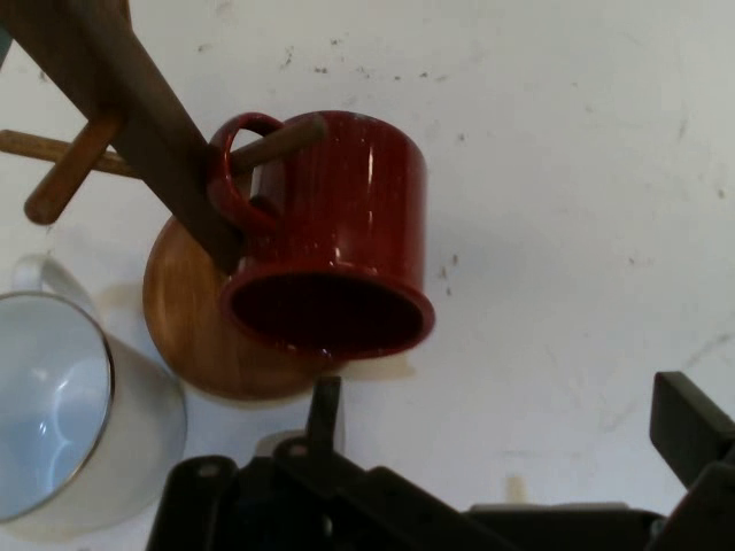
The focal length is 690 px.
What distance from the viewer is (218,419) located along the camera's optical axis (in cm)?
40.4

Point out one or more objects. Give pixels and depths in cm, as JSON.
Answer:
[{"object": "white mug", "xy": [68, 402], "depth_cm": 41.3}, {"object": "red mug", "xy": [329, 247], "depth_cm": 28.3}]

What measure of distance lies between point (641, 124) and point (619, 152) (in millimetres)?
24

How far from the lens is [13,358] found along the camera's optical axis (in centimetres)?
37.1

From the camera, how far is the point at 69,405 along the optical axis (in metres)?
0.41

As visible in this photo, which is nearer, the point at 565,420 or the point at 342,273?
the point at 342,273

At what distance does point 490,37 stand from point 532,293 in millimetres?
186

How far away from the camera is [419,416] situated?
0.39 metres

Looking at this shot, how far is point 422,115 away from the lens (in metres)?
0.46

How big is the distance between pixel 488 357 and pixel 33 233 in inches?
12.28

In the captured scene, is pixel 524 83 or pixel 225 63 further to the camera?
pixel 225 63

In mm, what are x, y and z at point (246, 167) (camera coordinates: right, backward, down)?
(-48, -276, -43)

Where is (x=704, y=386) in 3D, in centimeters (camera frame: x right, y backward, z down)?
(17.6, -36.8, 5.9)

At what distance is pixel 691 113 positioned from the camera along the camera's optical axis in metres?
0.43

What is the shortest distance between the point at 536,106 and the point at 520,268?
0.370 ft

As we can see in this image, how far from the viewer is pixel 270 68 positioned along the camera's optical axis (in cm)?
49.3

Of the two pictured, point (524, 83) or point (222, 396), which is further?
point (524, 83)

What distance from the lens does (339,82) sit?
0.48m
